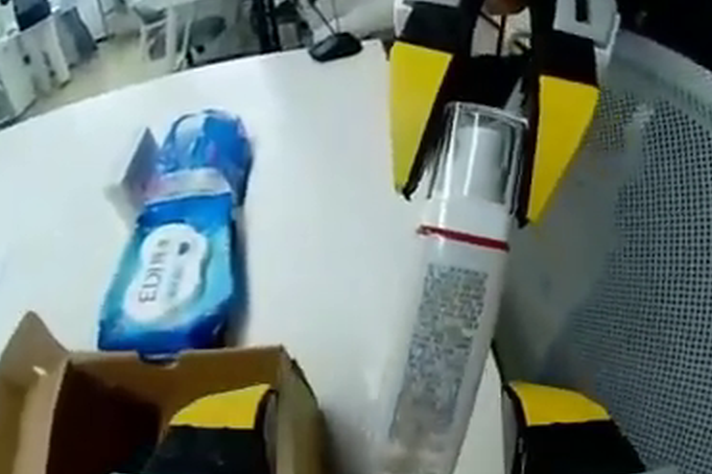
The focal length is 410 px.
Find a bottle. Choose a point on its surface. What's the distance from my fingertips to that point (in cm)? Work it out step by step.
Where the fingertips would meet: at (385, 367), depth ≈ 12.4 cm
Bottle: at (465, 229), depth ≈ 11.0 cm
Ahead = object depth - fingertip depth = 11.0 - 12.4 = -1.4 cm
Right of the fingertips ≈ 2.2 cm
Down from the fingertips ≈ -4.5 cm
Straight-line distance = √(ahead² + right² + down²) = √((-1.4)² + 2.2² + (-4.5)²) = 5.2 cm
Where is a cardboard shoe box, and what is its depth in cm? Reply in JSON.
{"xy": [102, 405], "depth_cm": 19.4}
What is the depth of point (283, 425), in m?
0.166
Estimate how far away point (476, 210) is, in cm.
11.2
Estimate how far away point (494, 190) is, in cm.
11.3
